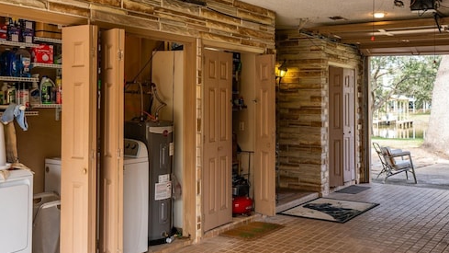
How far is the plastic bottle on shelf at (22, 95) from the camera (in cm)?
454.1
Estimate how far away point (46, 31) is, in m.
4.777
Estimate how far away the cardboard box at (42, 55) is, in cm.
473.8
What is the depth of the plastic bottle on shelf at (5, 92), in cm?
444.9
